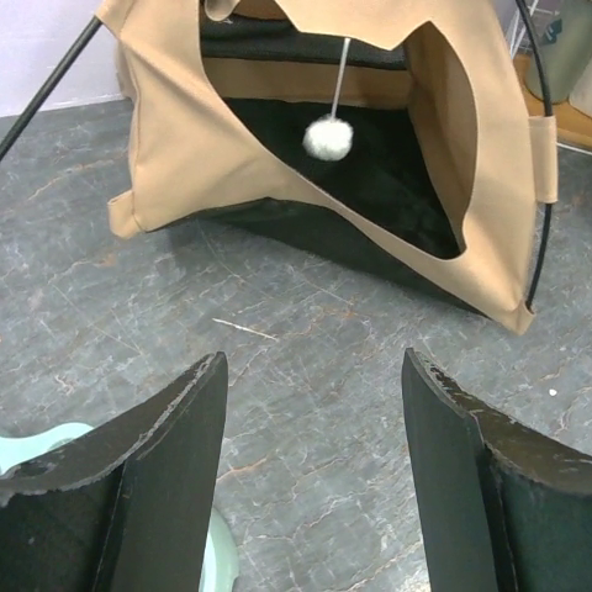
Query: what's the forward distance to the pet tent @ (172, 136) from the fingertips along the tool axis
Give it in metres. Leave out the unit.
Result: 0.247
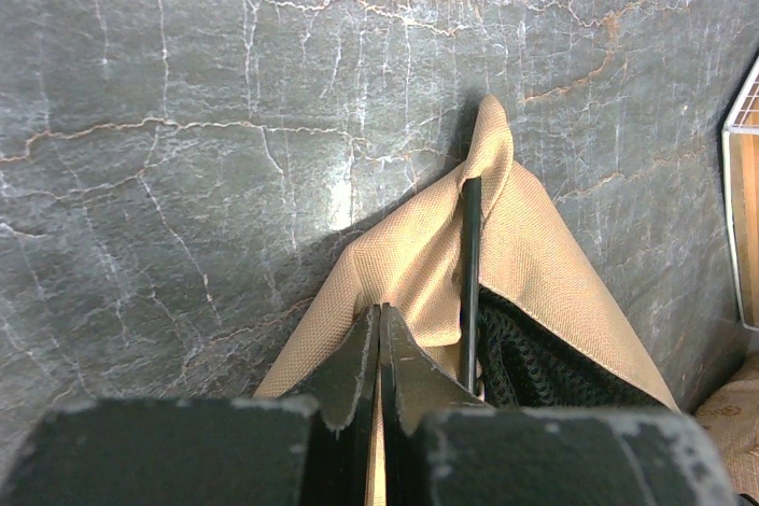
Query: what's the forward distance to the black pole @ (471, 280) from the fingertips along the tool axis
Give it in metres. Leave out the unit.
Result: 0.015
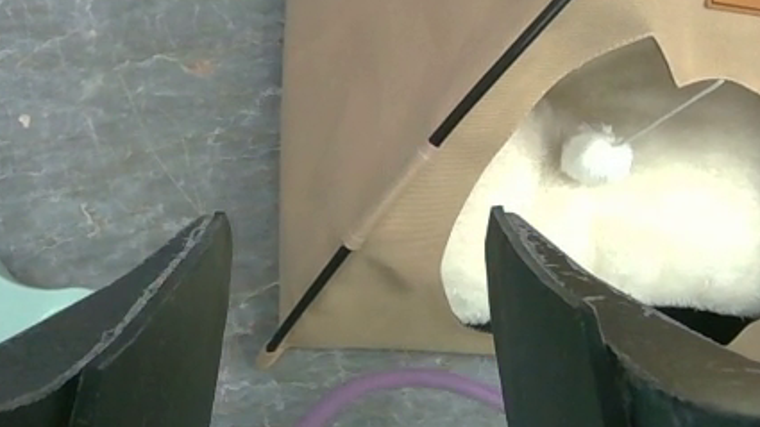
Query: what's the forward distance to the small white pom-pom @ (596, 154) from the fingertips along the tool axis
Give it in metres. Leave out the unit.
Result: 0.202
